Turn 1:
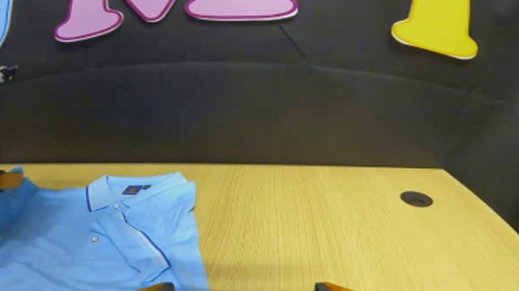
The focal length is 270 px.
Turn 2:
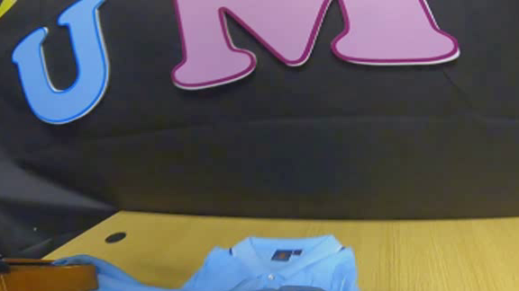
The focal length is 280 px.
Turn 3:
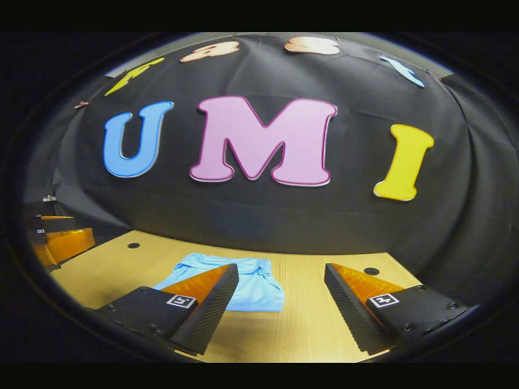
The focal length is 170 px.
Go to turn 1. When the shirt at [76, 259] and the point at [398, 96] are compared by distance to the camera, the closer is the shirt at [76, 259].
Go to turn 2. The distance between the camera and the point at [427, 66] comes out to 28.3 cm.
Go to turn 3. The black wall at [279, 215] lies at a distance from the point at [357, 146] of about 31.2 cm.
